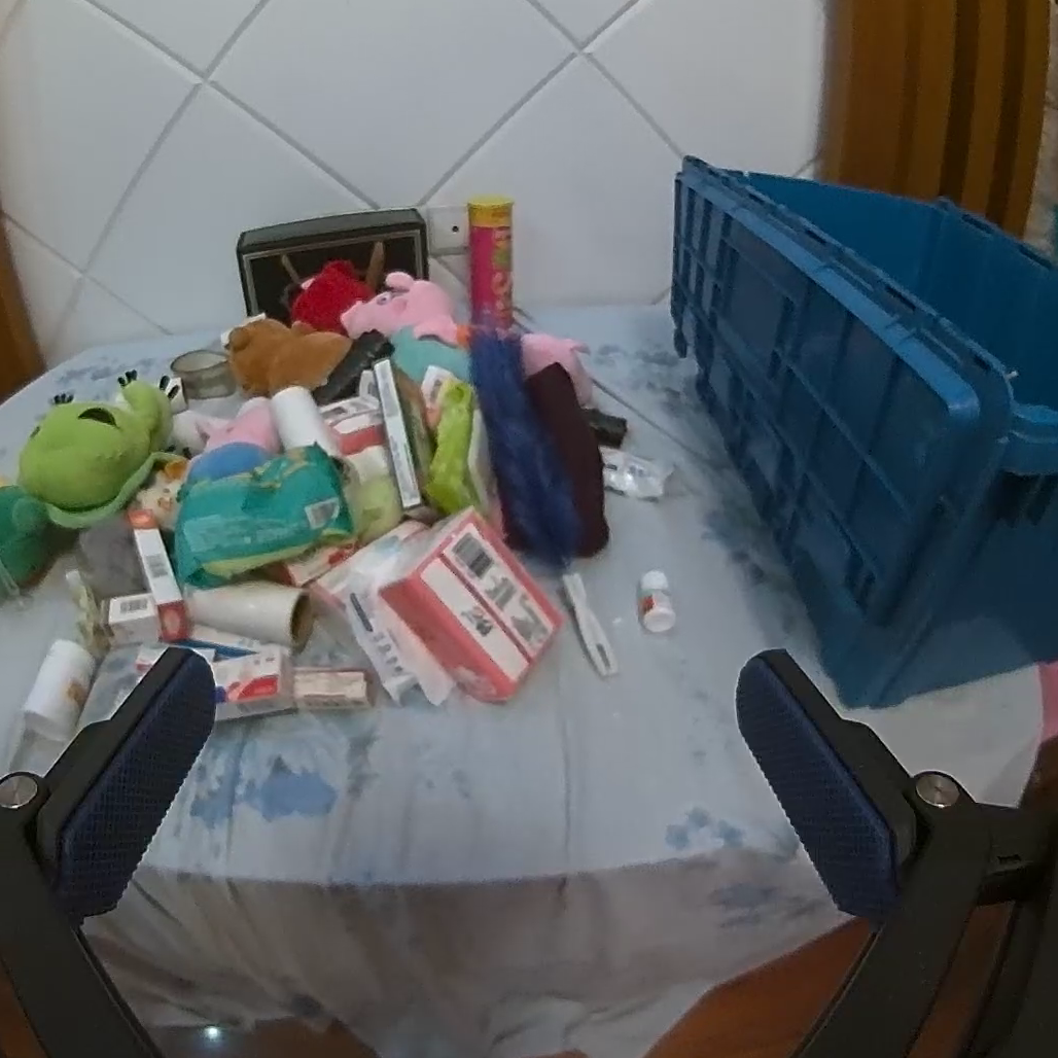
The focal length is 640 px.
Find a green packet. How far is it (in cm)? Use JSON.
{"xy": [270, 515], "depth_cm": 46.6}
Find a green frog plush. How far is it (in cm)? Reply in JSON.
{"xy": [86, 455], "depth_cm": 51.2}
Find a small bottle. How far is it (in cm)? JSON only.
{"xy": [658, 612], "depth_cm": 49.2}
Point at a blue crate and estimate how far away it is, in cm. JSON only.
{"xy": [961, 441], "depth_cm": 24.9}
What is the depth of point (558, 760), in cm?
41.4
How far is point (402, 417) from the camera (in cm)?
55.3
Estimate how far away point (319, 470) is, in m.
0.509
